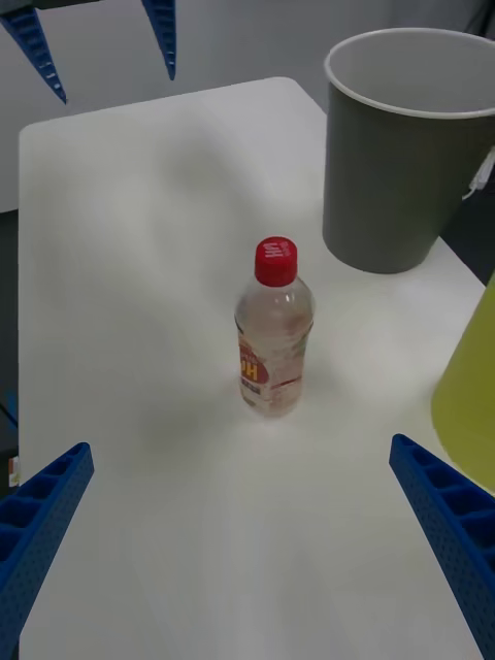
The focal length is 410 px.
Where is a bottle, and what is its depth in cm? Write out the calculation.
Pixel: (274, 331)
Opposite edges: (234, 319), (309, 332)
Size in the image = sqrt((309 - 234)**2 + (332 - 319)**2) = 76 px
Actual size ~ 6.2 cm
Depth = focal length * actual size / size in the image = 410 * 6.2 / 76 = 33.4 cm
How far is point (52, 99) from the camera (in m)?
1.513
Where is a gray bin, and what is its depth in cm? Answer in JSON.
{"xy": [401, 155], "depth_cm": 40.1}
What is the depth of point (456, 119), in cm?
35.7
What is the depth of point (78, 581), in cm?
34.6
